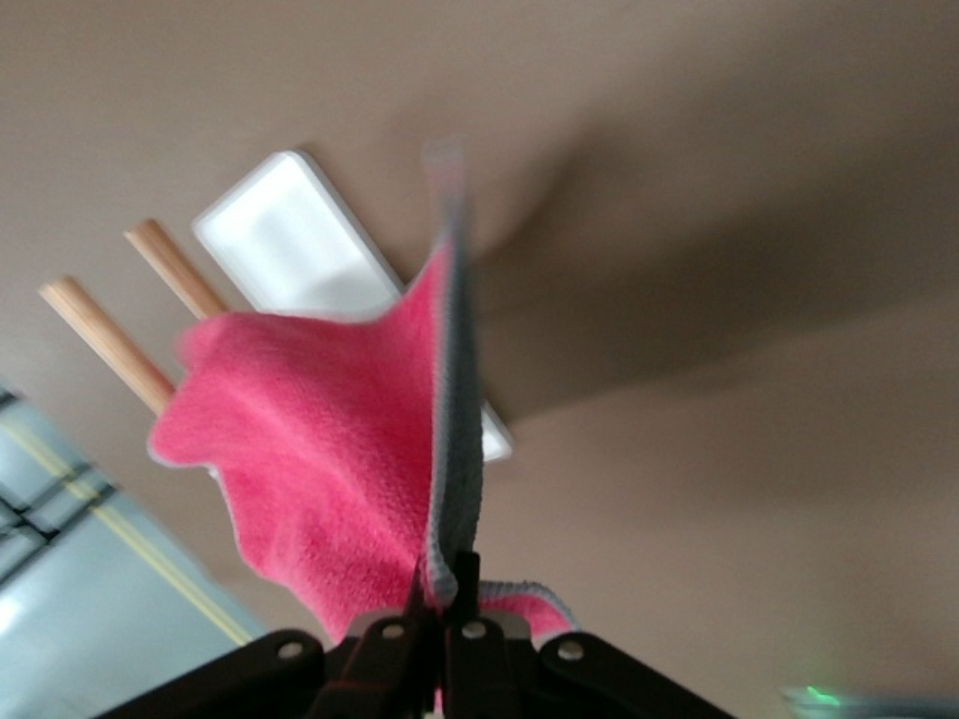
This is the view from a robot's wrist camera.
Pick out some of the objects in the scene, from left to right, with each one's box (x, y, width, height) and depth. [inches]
wooden stick: [39, 276, 135, 139]; 10.5 in
wooden stick: [126, 219, 102, 100]; 10.4 in
white rectangular tray: [193, 151, 318, 310]; 14.0 in

